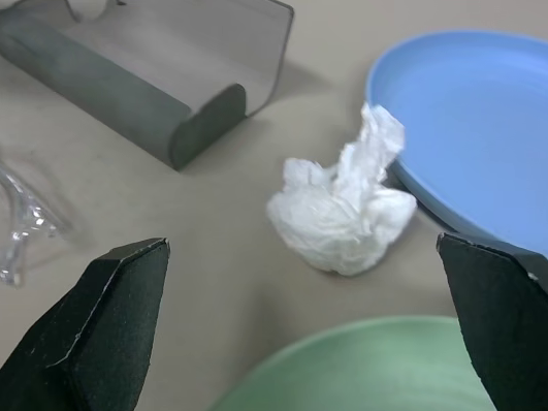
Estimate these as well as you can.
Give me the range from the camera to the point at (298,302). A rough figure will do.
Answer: About 0.16 m from the camera.
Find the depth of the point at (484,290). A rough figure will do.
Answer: Around 0.08 m.
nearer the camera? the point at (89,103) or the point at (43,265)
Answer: Pretty sure it's the point at (43,265).
